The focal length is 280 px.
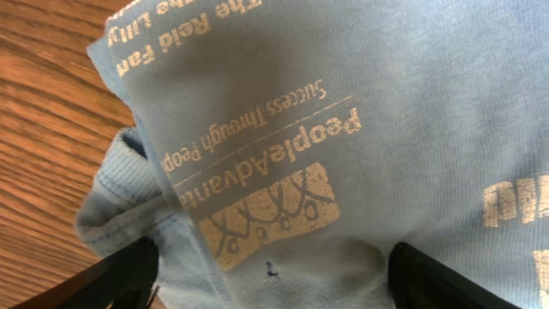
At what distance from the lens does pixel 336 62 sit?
89 millimetres

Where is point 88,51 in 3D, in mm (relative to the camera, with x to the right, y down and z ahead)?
(-60, -33, 88)

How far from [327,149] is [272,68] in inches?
1.28

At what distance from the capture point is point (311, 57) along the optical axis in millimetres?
89

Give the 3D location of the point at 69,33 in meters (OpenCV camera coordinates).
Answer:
(-0.068, -0.040, 0.090)

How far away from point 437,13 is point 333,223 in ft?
0.24

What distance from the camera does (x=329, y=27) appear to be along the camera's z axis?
88mm

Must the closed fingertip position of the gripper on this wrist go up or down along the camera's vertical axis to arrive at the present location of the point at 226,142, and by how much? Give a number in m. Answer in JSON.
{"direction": "up", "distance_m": 0.038}

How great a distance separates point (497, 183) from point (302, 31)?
0.09 metres

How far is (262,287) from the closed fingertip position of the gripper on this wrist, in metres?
0.02

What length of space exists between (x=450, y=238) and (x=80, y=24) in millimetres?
146

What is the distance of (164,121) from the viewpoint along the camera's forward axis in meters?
0.09

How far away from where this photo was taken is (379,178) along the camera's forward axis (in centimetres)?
9.6

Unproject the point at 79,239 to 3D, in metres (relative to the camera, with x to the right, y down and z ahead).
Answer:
(-0.077, 0.033, 0.108)

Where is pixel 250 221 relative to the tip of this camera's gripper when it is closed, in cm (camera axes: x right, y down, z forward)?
(-0.8, -1.0, 0.4)

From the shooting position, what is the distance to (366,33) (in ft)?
0.29

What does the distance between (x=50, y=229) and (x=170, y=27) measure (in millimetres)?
91

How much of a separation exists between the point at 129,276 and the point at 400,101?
3.87 inches

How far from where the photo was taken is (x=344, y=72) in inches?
3.54

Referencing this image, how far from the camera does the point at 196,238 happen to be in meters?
0.10

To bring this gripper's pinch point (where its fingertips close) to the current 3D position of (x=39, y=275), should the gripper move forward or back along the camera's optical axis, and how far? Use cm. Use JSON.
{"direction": "forward", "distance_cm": 1.8}

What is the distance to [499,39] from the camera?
0.09 metres
